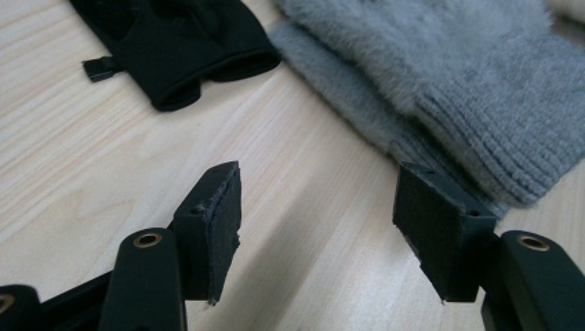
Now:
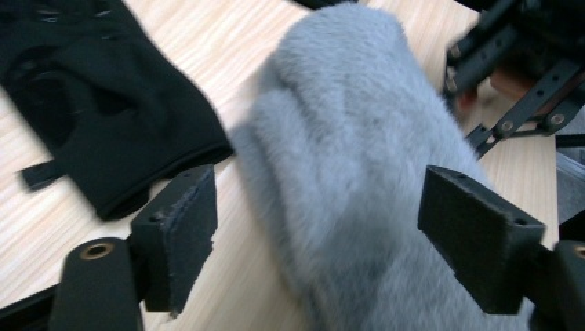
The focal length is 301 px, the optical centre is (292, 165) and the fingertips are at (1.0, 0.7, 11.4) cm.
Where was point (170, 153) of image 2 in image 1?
[220, 52]
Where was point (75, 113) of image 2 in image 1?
[133, 9]
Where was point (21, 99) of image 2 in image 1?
[80, 2]
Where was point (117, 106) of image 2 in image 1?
[171, 14]
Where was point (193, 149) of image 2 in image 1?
[242, 51]
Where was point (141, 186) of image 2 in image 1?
[194, 77]
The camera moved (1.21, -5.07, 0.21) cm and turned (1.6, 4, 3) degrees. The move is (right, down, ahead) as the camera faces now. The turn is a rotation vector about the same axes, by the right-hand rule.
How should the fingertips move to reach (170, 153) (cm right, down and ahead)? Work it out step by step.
In image 1: (220, 52)
Lens distortion: small
Corrected for the turn = (220, 52) rotated by (-1.6, -4, -3) degrees = (193, 64)
Disparity in y = 64 - 153 = -89 px
Pixels from centre = 64 - 165 = -101 px
Depth = (focal length * move down - pixels from centre * move ahead) / disparity = (301 * (-5.07) - (-101) * 0.21) / (-89) = (-1526.07 - (-21.21)) / (-89) = -1504.86 / (-89) = 16.9 cm
Right of the camera = (x - centre x) * depth / focal length = (170 - 292) * 16.9 / 301 = -6.8 cm
Down from the camera = (y - centre y) * depth / focal length = (153 - 165) * 16.9 / 301 = -0.7 cm
Offset = (right, down, depth) - fingertips = (-6.8, -0.7, 16.9) - (1.0, 0.7, 11.4) = (-7.8, -1.4, 5.5) cm
If I closed now, would that point be between the fingertips? no
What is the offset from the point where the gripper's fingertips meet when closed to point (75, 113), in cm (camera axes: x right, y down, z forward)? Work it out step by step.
In image 1: (133, 9)
Lens distortion: small
Corrected for the turn = (133, 9) rotated by (-1.6, -4, -3) degrees = (99, 23)
Disparity in y = 23 - 113 = -90 px
Pixels from centre = 23 - 165 = -142 px
Depth = (focal length * move down - pixels from centre * move ahead) / disparity = (301 * (-5.07) - (-142) * 0.21) / (-90) = (-1526.07 - (-29.82)) / (-90) = -1496.25 / (-90) = 16.6 cm
Right of the camera ~ -12.1 cm
Down from the camera ~ -2.9 cm
Offset = (right, down, depth) - fingertips = (-12.1, -2.9, 16.6) - (1.0, 0.7, 11.4) = (-13.1, -3.6, 5.2) cm
If I closed now, would that point be between the fingertips? no
